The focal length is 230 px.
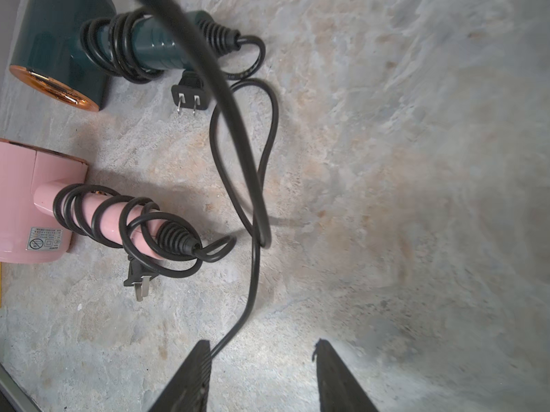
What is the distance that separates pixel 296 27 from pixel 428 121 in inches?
4.58

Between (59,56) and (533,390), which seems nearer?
(533,390)

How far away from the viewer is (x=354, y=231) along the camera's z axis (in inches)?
5.68

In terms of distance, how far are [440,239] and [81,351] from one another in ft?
1.128

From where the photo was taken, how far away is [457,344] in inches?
4.62

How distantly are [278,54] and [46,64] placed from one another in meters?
0.233

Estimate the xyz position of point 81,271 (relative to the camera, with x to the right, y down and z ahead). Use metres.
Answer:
(-0.227, 0.072, 0.254)

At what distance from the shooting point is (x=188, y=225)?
0.567ft

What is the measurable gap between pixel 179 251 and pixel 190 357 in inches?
3.73

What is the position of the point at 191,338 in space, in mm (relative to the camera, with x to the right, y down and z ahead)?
(-68, 101, 180)

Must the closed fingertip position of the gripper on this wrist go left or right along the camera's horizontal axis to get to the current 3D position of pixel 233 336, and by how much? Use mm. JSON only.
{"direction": "left", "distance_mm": 26}

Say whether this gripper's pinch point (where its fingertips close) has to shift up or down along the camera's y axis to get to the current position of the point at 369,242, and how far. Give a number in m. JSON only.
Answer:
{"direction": "up", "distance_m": 0.035}

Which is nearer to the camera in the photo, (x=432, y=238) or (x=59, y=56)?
(x=432, y=238)

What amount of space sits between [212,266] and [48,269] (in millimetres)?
273

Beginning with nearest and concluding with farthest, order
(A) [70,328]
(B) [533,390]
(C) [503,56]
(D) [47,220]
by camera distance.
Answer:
(B) [533,390], (C) [503,56], (D) [47,220], (A) [70,328]

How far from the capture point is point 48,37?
0.226 m

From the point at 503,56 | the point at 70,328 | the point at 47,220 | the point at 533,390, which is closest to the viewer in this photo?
the point at 533,390

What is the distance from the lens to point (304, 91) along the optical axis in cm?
17.2

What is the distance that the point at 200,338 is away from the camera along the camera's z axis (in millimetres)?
176

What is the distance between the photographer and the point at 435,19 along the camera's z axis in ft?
0.476

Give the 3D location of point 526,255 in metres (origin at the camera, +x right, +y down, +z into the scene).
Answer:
(0.116, 0.022, 0.114)

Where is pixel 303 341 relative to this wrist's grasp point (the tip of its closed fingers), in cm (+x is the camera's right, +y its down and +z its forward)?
(2.3, 2.6, 5.3)

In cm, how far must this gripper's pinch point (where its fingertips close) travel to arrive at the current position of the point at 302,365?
6.8

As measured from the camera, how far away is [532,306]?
11.0cm

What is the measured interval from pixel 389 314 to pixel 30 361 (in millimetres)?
434

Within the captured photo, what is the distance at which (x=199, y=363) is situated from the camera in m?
0.076

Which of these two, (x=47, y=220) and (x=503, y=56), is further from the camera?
(x=47, y=220)
